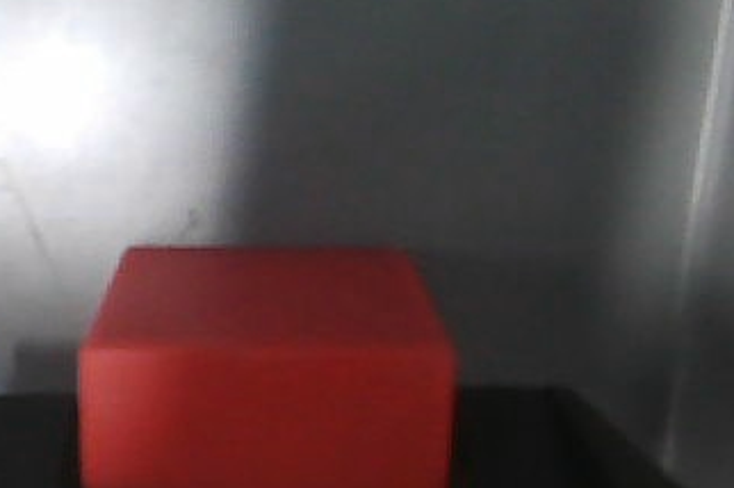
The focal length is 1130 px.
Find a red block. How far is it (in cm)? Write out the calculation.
Pixel: (270, 386)
Endpoints: (83, 464), (447, 464)
Span in pixels = 447 - 83 = 364 px
True span ≈ 3.4 cm
Depth = focal length · true span / span in pixels = 1130 · 3.4 / 364 = 10.6 cm
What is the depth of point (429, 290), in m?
0.134
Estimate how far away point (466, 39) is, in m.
0.128
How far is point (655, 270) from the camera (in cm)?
13.3
